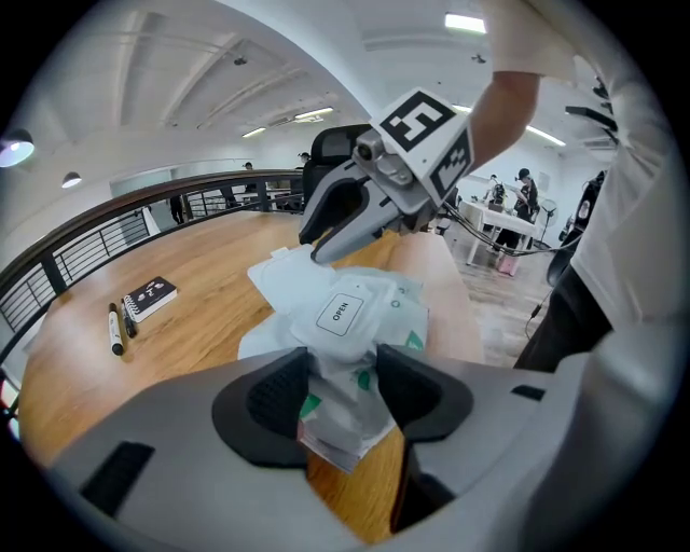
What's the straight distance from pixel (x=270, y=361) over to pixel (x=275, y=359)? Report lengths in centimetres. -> approx. 0.4 cm
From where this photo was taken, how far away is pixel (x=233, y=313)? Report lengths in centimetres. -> approx. 18.1 cm
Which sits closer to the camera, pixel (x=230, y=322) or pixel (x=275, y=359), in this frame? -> pixel (x=275, y=359)
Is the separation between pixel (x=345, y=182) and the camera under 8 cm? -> no
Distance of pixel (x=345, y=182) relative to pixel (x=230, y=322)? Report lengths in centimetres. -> approx. 21.2 cm
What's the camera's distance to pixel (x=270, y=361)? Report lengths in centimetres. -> approx. 7.4 cm
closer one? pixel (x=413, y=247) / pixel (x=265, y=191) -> pixel (x=413, y=247)
